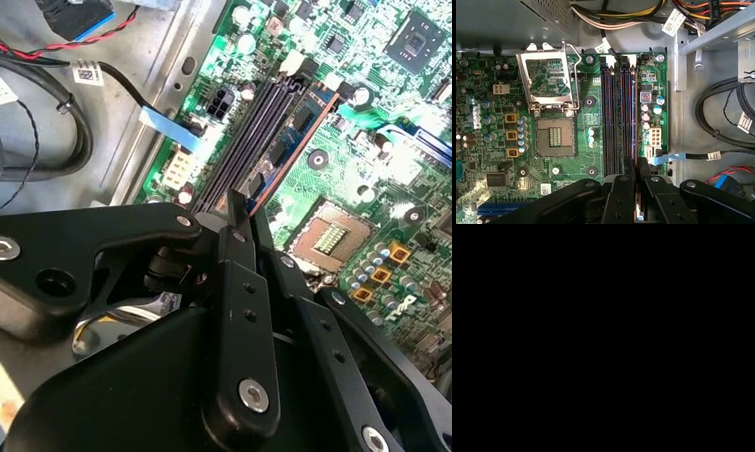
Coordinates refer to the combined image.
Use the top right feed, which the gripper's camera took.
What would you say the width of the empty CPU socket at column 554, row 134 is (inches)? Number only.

1.6

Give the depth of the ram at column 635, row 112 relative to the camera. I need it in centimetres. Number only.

20.8

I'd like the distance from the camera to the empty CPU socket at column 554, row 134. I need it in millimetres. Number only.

222

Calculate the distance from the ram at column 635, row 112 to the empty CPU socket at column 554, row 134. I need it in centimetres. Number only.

9.0

